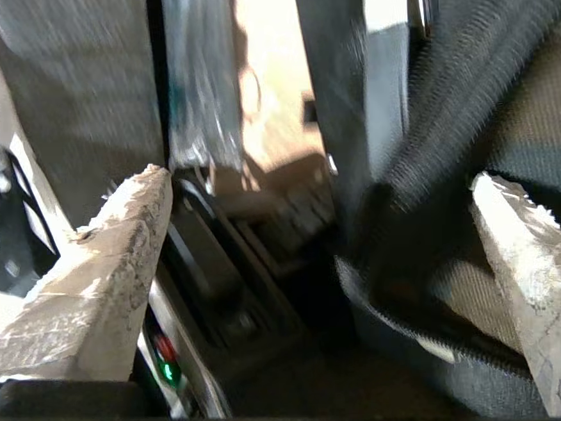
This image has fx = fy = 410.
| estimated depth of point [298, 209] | 16 in |
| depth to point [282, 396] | 11 in |
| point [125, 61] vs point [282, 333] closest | Point [282, 333] |
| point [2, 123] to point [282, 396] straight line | 24 in |
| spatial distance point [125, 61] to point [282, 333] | 22 in |
